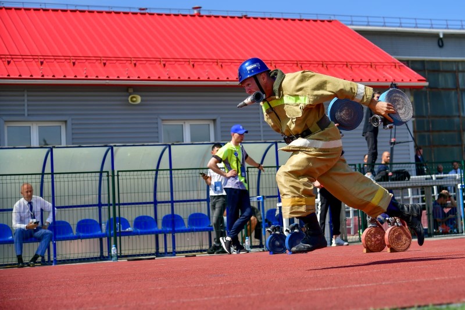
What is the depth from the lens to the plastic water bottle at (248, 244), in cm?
1451.6
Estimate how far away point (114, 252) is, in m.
13.98
